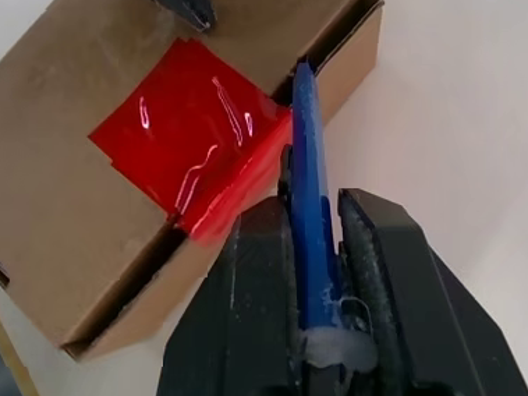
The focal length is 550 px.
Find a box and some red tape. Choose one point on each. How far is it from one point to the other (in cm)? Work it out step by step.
Box: at (88, 255), depth ~ 15.6 cm
Red tape: at (199, 138), depth ~ 15.8 cm
Gap across the image ~ 4.6 cm
Depth gap = 15.8 - 15.6 = 0.2 cm
Straight-line distance = sqrt(gap across the image**2 + depth gap**2) = sqrt(4.6**2 + 0.2**2) = 4.6 cm
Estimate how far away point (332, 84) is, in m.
0.181
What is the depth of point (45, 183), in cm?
16.6
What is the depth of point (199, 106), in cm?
16.0
